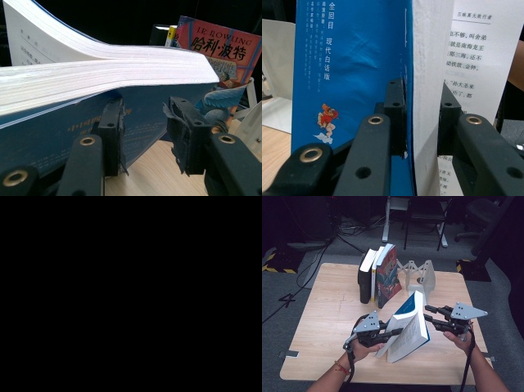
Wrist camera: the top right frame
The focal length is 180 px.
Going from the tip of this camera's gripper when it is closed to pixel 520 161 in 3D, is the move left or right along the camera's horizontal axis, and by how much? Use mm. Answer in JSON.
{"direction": "right", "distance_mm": 22}

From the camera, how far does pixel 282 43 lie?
0.334 metres

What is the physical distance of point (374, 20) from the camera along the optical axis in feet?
0.493

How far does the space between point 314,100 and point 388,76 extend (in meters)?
0.079

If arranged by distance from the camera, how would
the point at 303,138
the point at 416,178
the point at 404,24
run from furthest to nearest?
the point at 303,138 > the point at 404,24 > the point at 416,178

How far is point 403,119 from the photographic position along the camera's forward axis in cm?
8.3

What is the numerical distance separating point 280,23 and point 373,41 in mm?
249

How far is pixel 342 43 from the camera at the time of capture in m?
0.164

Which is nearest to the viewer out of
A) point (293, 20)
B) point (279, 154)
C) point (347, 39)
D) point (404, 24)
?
point (404, 24)

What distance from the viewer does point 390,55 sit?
153mm

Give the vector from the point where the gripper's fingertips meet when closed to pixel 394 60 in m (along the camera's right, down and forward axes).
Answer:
(-0.015, -0.034, 0.043)

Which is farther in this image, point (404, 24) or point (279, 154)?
point (279, 154)

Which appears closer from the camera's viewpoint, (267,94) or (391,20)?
(391,20)

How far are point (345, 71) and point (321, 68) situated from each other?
2.5cm

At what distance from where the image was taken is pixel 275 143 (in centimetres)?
30.6

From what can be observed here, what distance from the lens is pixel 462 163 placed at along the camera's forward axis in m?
0.073

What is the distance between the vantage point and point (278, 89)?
1.331 feet

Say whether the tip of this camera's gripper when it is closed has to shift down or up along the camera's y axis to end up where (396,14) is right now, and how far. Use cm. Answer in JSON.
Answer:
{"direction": "up", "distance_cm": 6.9}

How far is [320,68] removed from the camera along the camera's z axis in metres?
0.172

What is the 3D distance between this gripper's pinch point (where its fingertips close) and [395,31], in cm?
6.8

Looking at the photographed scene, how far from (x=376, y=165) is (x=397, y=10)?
127mm

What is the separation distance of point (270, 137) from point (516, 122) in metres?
1.610

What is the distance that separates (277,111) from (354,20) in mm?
313

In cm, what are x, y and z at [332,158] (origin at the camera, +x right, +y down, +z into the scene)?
(-2.1, 2.2, 6.4)

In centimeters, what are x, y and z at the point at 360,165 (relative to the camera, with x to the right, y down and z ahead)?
(-0.9, 2.0, 5.2)

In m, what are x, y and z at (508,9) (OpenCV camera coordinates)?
(0.097, -0.075, 0.144)

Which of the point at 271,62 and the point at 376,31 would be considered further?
the point at 271,62
